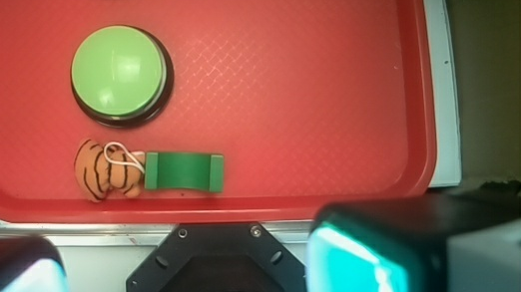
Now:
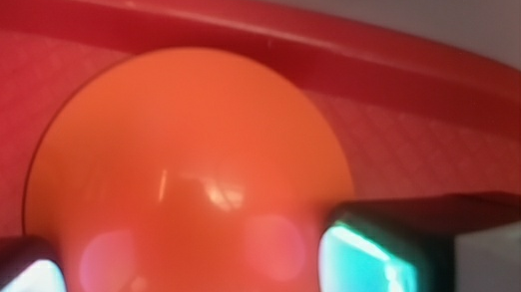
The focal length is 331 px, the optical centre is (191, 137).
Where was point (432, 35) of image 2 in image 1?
out of view
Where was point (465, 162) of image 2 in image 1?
out of view
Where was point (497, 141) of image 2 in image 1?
out of view
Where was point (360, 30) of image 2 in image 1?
out of view
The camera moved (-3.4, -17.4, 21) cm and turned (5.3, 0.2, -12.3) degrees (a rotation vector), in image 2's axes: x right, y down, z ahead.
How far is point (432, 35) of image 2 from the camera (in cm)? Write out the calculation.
Same point in image 1: out of view, so can't triangulate
Estimated depth: about 10.2 cm
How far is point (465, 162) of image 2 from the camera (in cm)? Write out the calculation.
Same point in image 1: out of view, so can't triangulate
Estimated depth: about 10.6 cm
